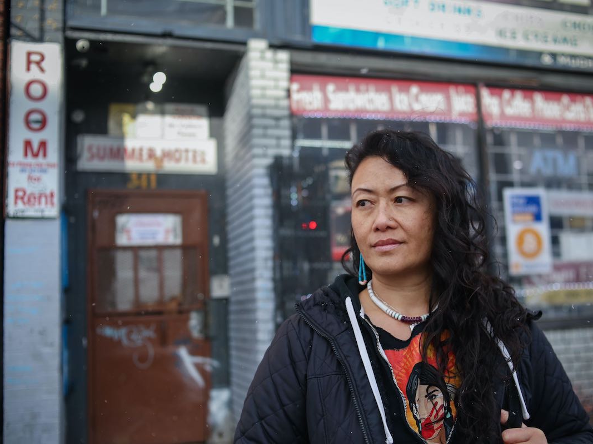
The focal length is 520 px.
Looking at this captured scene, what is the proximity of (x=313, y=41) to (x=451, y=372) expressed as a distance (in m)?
4.11

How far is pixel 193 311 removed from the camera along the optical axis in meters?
5.43

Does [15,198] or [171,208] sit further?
[171,208]

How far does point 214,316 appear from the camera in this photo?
5.53m

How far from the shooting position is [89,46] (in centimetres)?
471

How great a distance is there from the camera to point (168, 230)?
5.42 m

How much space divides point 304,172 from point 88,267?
7.56ft

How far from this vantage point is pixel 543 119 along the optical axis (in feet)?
19.5

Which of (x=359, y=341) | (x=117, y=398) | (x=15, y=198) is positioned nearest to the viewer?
(x=359, y=341)

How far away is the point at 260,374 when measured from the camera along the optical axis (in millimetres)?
1705

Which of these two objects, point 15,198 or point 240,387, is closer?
point 15,198

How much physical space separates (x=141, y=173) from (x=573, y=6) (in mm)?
5213

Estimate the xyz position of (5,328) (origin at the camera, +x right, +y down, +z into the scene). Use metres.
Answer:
(-2.25, 0.83, 4.11)

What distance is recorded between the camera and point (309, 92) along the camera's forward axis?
5.29 meters

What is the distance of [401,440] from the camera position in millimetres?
1594

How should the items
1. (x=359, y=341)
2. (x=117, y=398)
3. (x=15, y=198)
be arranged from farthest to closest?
(x=117, y=398) > (x=15, y=198) > (x=359, y=341)

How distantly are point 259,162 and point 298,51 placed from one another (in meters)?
1.20

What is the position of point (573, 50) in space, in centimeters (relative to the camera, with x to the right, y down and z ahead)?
(318, -197, 593)

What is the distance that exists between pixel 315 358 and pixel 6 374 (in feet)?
11.2

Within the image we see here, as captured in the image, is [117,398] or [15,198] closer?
[15,198]

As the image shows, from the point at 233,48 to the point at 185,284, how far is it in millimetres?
2400

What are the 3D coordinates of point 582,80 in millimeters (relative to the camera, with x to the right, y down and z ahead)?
(3341, -1658, 6031)

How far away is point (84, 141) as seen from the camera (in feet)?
17.4
